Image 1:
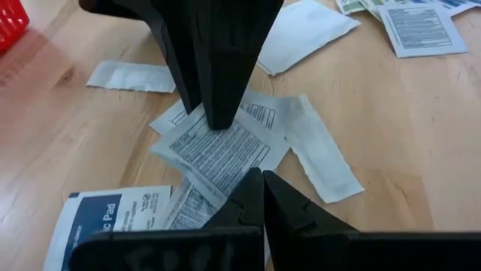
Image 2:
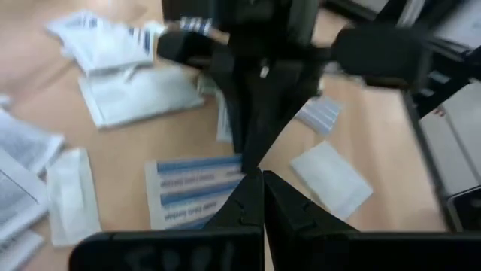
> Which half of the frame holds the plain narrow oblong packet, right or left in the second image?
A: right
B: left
B
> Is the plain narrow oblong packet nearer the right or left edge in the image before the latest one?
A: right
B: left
A
